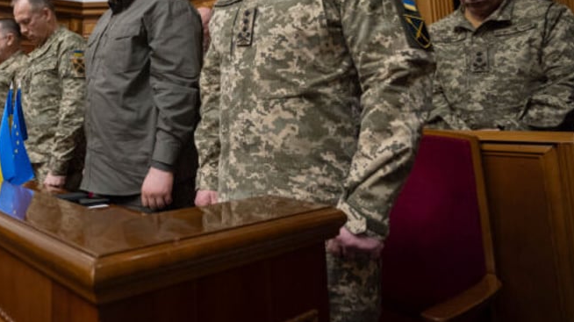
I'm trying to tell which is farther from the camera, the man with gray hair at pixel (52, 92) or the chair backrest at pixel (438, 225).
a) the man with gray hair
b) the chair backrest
a)
